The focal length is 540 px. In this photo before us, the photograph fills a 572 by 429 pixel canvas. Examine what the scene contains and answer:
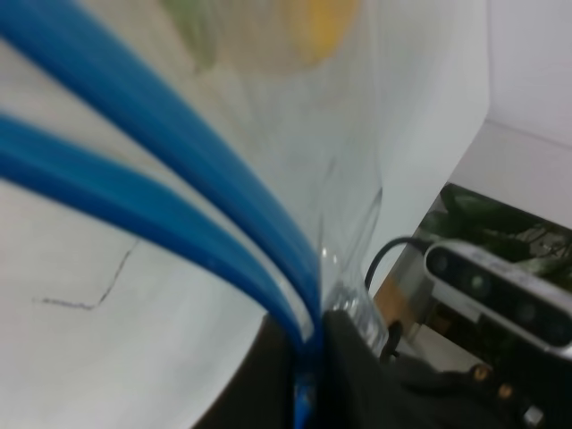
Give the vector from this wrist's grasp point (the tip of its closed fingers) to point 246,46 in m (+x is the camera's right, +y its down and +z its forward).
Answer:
(-0.024, -0.112, 0.134)

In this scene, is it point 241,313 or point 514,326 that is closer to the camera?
point 514,326

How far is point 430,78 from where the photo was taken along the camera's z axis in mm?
497

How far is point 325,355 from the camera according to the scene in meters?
0.108

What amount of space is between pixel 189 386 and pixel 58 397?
0.116 meters

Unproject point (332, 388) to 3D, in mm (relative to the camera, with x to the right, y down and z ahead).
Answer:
(8, 32, 103)

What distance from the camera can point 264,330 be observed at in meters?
0.109

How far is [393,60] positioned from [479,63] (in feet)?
0.768

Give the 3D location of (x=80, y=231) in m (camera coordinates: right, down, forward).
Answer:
(-0.088, 0.005, 0.229)

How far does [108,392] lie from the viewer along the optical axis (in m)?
0.298

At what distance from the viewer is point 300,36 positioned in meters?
0.296

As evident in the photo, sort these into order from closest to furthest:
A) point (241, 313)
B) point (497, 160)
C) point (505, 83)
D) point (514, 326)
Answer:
point (514, 326)
point (241, 313)
point (505, 83)
point (497, 160)

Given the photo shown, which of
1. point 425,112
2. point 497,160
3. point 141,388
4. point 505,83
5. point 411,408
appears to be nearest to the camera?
point 411,408

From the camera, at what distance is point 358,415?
0.081m

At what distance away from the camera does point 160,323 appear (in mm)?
309

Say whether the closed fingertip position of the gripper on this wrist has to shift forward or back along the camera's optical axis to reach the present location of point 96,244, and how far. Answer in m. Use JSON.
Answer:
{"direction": "forward", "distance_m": 0.117}

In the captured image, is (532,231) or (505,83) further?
(532,231)

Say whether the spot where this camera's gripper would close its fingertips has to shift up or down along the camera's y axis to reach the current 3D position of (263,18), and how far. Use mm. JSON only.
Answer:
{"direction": "up", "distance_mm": 126}

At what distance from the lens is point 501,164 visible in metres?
0.890

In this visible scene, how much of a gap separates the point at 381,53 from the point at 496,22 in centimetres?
22.6

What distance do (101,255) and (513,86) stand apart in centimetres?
55.9

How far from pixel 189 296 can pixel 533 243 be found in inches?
53.86

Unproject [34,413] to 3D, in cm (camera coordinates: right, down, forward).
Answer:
(-12.0, 9.2, 25.7)

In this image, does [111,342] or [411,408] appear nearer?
[411,408]

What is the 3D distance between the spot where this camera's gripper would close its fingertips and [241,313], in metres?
0.262

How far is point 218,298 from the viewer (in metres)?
0.346

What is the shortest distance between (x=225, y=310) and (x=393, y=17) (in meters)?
0.235
